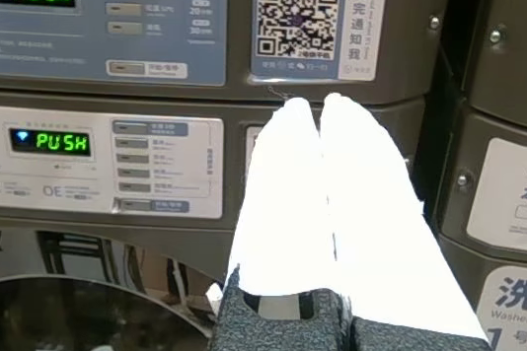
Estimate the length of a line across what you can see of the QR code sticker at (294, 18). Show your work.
True size ≈ 6.4 cm
Opposite edges: (255, 16), (338, 22)
Apparent size = √((338 - 255)² + (22 - 16)²) = 83 px
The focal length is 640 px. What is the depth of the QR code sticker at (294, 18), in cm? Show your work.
Distance = focal length × true size / apparent size = 640 × 6.4 / 83 = 49.3 cm
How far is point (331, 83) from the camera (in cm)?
51.7
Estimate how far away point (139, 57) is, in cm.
50.5
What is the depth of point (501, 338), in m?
0.62
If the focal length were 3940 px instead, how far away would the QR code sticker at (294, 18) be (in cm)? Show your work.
Distance = focal length × true size / apparent size = 3940 × 6.4 / 83 = 303.8 cm
